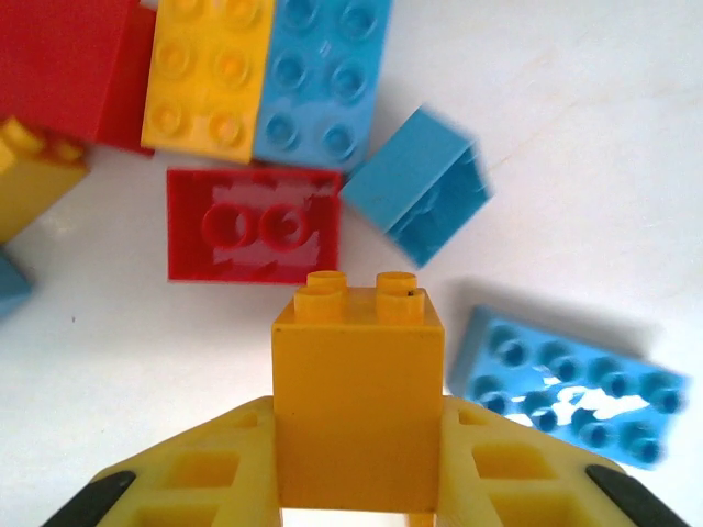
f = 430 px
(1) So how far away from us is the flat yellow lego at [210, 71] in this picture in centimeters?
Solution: 11.8 centimetres
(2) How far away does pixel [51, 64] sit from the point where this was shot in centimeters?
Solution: 10.8 centimetres
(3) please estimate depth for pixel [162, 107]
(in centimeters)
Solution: 11.8 centimetres
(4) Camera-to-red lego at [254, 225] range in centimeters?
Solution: 12.3 centimetres
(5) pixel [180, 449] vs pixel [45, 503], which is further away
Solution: Pixel [45, 503]
